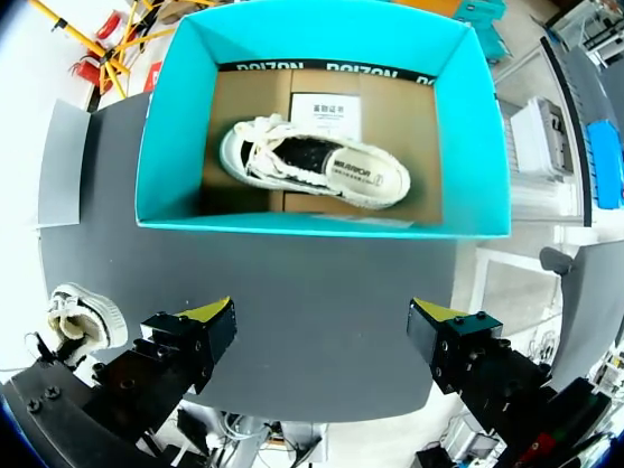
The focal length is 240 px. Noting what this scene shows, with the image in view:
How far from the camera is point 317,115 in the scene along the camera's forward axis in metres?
0.334

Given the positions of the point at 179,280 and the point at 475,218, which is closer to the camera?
the point at 475,218

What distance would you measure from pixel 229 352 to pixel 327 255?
0.819 ft

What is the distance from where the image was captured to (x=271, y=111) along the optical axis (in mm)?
335

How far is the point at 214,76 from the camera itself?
317 millimetres

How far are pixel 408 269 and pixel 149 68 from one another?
1.943 metres

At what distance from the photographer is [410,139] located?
32.6cm

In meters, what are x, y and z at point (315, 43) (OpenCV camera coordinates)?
(0.001, -0.275, 0.260)

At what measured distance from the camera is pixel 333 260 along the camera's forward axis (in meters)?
0.350

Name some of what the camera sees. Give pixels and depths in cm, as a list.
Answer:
- teal shoebox (301, 223): 21.5 cm

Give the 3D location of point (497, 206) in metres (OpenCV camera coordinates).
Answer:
(0.206, -0.028, 0.201)

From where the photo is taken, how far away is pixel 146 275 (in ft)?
1.202

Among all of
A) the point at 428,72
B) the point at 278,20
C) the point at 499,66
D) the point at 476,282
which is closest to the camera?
the point at 278,20

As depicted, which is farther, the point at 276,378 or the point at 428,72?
the point at 276,378

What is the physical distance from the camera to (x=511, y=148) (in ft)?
1.696

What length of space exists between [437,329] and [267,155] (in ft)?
0.788

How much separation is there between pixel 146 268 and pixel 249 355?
9.82 inches

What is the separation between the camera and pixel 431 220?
0.330m
